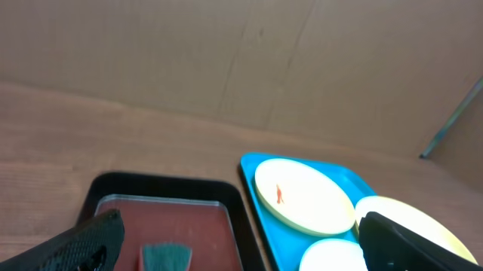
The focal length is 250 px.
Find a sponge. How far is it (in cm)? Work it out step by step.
Position in the image: (164, 257)
Opposite edges: (140, 257), (191, 257)
Size in pixels = 191 - 140 = 51 px
Physical size ~ 4.9 cm
Depth = focal length * physical size / size in pixels = 250 * 4.9 / 51 = 24.0 cm
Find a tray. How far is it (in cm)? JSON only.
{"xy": [287, 243], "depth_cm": 34.5}
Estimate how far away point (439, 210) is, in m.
0.59
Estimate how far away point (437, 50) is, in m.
0.71
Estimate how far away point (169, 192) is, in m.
0.34
